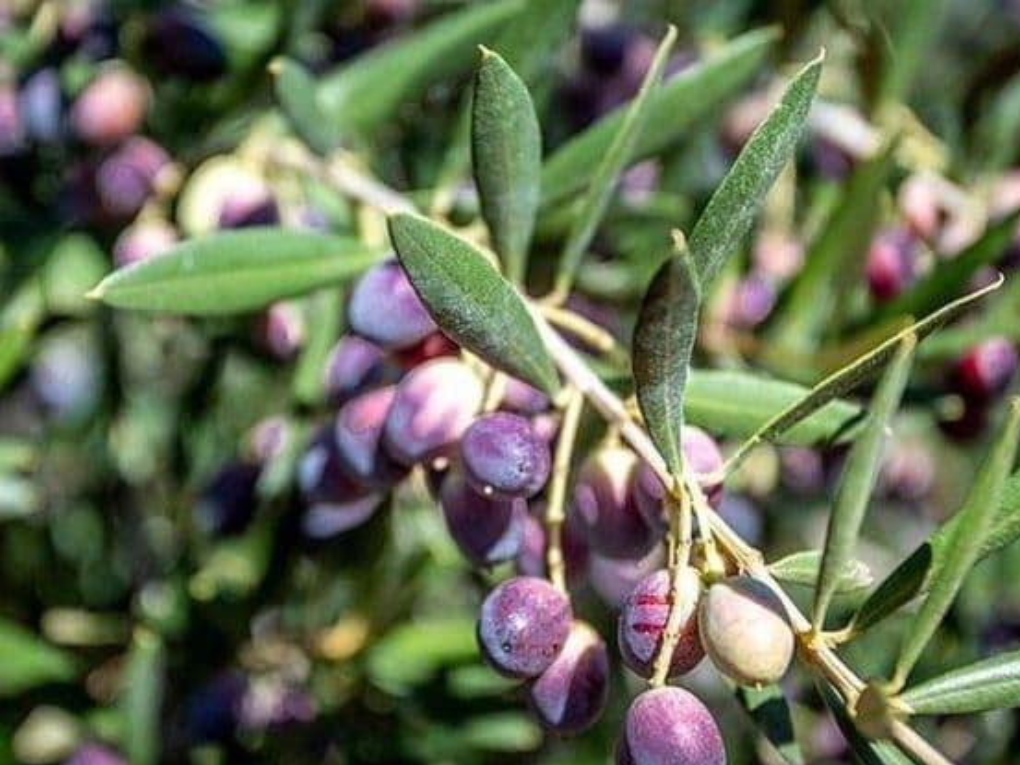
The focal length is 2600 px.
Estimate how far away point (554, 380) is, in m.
0.426
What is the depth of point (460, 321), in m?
0.403
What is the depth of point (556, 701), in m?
0.423
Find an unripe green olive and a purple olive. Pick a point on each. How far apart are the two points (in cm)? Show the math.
Unripe green olive: pixel (746, 631), depth: about 37.9 cm
Purple olive: pixel (670, 754), depth: about 38.8 cm
Difference in the image plane: about 2.2 cm
Depth difference = 38.8 - 37.9 = 0.9 cm
Straight-line distance = sqrt(difference in the image plane^2 + depth difference^2) = sqrt(2.2^2 + 0.9^2) = 2.4 cm
